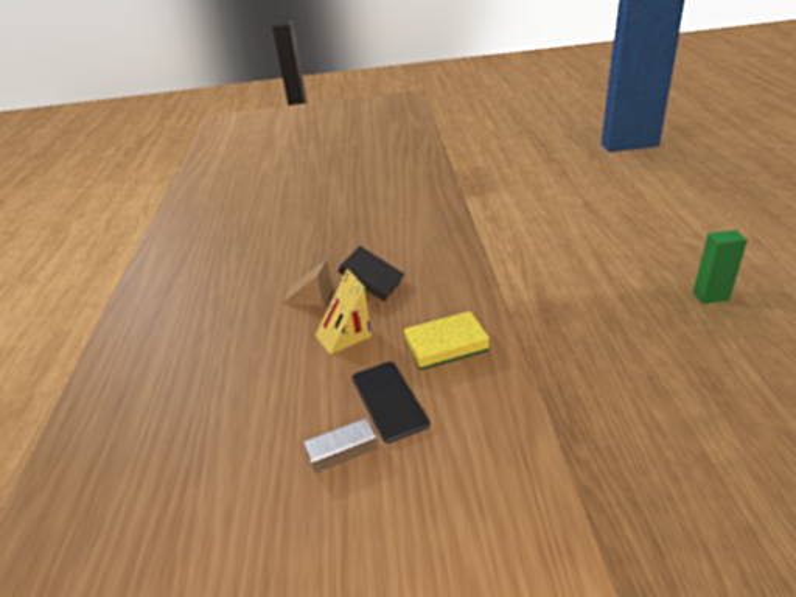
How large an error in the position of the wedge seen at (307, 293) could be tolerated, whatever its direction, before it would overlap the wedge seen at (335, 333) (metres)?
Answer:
0.06 metres
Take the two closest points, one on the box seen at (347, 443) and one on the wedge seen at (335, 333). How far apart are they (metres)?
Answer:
0.17 metres
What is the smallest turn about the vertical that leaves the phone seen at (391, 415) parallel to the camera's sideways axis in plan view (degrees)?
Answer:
68 deg
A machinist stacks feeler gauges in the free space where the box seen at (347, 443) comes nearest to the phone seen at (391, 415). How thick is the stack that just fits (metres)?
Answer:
0.01 metres
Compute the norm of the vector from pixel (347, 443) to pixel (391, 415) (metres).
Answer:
0.08 metres
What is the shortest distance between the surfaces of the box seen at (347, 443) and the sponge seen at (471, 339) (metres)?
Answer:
0.13 metres
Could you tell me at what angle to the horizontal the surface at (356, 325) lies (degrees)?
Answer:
90 deg
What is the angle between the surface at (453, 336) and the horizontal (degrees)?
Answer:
0 deg
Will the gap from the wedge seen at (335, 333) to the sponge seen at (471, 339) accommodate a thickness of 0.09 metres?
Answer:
No
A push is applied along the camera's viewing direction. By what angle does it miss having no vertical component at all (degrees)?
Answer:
36 deg
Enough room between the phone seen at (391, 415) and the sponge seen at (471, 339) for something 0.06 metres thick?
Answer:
No
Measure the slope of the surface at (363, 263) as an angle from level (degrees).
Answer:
26 deg
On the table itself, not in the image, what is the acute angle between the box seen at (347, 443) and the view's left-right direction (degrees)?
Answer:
23 deg
